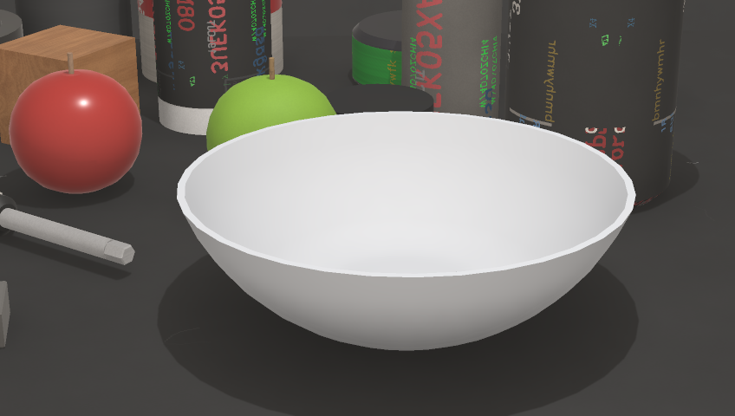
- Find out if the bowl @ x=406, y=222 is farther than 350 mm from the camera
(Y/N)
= Y
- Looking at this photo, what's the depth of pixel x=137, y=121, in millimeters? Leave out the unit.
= 687
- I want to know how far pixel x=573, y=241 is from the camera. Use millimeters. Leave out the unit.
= 580
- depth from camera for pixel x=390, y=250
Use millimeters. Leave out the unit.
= 619
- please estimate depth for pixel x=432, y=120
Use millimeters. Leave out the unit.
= 640
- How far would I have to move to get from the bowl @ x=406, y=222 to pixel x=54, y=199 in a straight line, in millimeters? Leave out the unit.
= 178
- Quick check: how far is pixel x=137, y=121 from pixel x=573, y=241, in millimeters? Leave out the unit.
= 228
